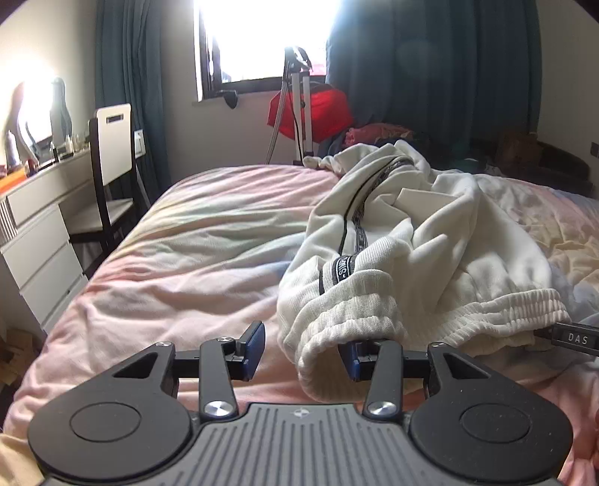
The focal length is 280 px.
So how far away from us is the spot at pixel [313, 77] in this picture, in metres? Roughly 1.397 metres.
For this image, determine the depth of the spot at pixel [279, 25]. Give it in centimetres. 128.5 centimetres.
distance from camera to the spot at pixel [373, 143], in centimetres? Roughly 126.2 centimetres.
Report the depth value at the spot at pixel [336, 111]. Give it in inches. Depth: 47.3 inches.
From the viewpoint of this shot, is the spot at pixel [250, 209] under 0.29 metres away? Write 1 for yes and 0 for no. 0
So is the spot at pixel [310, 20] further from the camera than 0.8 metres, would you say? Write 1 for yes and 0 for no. 1
